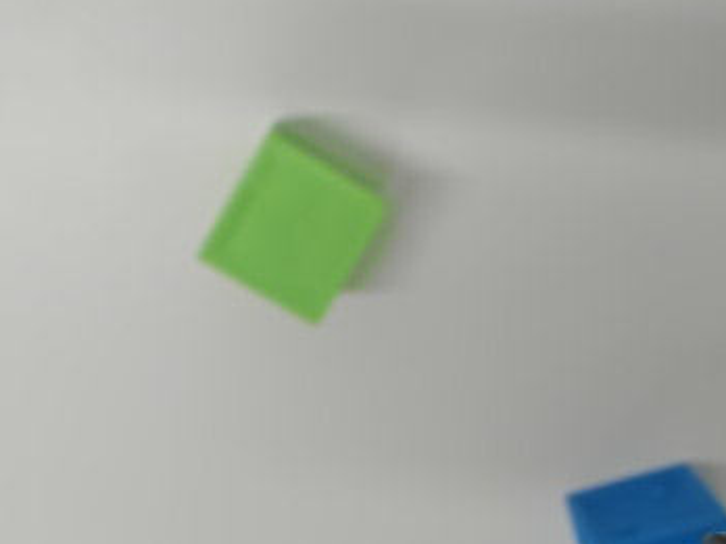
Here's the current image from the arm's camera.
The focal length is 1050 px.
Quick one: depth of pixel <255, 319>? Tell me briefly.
From the lens, pixel <255, 319> is about 45 centimetres away.
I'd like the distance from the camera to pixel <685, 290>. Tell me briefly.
In camera coordinates, pixel <685, 290> has a depth of 45 centimetres.
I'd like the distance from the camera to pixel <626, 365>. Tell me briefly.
Along the camera's viewing axis, pixel <626, 365> is 46 centimetres out.
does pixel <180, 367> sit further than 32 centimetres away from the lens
yes
